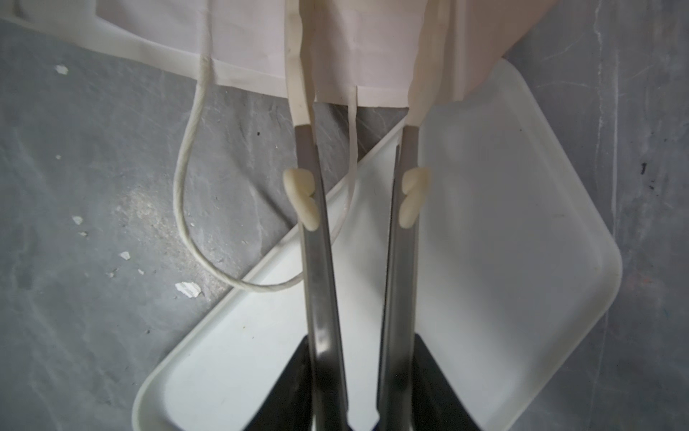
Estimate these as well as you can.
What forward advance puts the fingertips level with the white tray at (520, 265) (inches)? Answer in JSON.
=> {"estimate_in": 3.4}
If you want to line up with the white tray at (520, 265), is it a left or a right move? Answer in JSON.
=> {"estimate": "right"}
